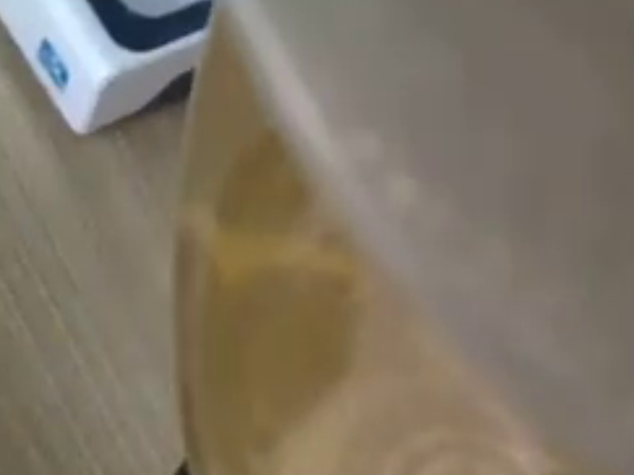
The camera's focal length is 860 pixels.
Taking depth into account, what's the distance between the spot at (123, 131) and the spot at (74, 50) in cm?
5.7 cm

Depth of the spot at (118, 40) from the viewer in cm?
34.9 cm

Any idea how far the spot at (123, 327) is from the spot at (170, 144) in cm?
8.6 cm

Does the spot at (123, 327) sit beyond the 20 cm mark from the camera?
Yes

From where this photo was taken, how far away is the spot at (61, 116) in cm?
39.4 cm

Is the spot at (123, 131) at less than 90 cm from the camera?
Yes

